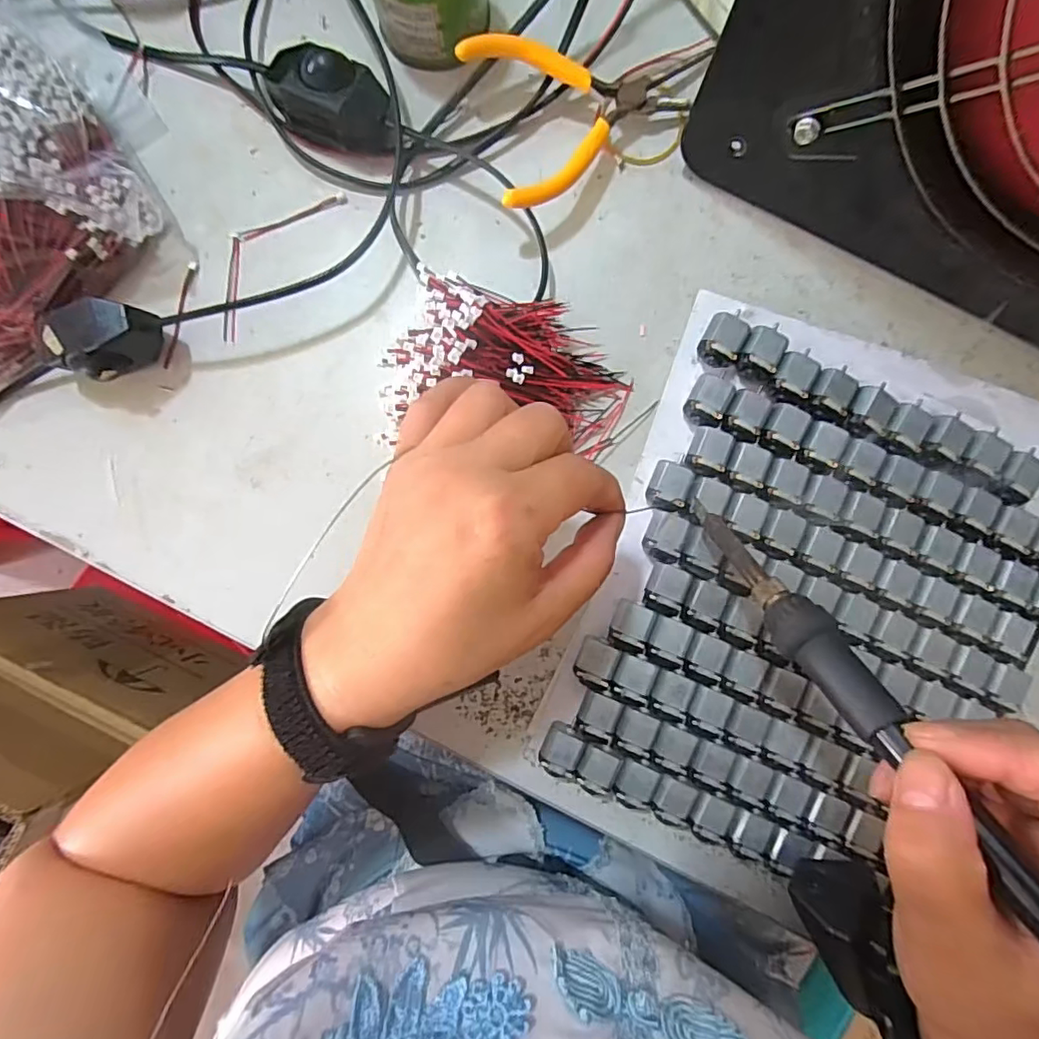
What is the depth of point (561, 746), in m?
0.275
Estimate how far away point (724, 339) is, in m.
0.274
